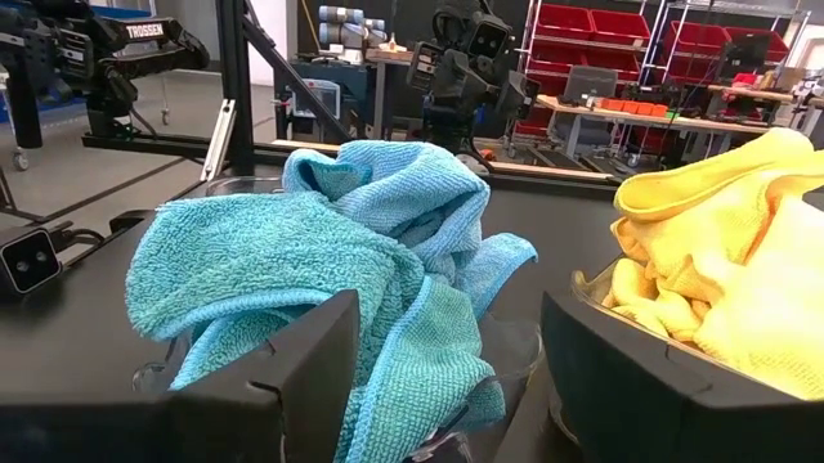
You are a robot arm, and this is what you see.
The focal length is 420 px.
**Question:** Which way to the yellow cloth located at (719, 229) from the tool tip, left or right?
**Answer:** Right.

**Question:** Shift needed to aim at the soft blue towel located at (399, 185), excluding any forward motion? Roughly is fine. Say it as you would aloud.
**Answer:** Left: two centimetres / up: zero centimetres.

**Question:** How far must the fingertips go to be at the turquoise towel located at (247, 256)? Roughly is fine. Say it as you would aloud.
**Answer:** Twelve centimetres.

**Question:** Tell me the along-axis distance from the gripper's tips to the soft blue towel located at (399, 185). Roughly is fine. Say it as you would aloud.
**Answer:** Twelve centimetres.

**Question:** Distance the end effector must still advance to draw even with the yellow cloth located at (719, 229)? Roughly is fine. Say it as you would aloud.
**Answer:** Fifteen centimetres.

